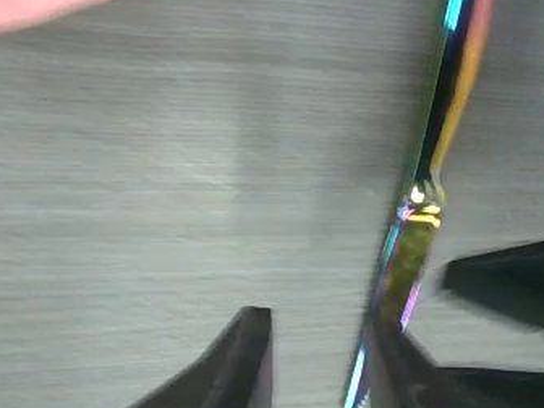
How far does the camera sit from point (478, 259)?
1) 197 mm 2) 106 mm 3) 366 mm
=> 1
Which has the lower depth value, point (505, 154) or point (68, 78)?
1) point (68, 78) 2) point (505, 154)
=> 1
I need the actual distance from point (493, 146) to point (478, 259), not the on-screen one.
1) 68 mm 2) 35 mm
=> 1
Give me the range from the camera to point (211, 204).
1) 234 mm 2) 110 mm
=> 1
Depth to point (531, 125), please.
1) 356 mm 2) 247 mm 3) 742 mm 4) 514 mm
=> 2
